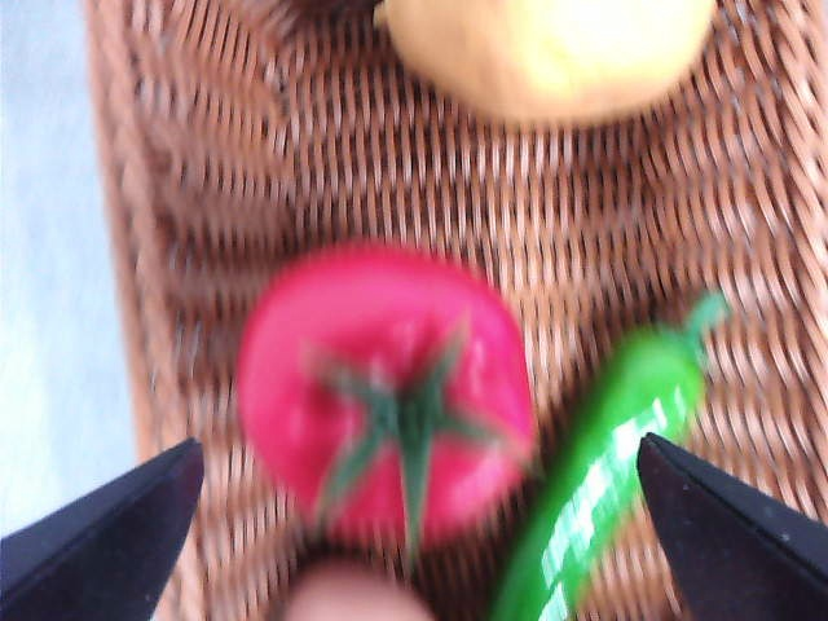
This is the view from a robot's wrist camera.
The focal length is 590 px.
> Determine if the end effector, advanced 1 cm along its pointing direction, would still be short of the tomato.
Yes
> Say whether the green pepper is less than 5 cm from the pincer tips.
No
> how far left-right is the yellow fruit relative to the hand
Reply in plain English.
The side offset from the fingertips to the yellow fruit works out to 3.3 cm to the right.
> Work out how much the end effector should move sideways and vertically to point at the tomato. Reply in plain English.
You point straight at the tomato after moving 1.0 cm to the left and 0.1 cm up.
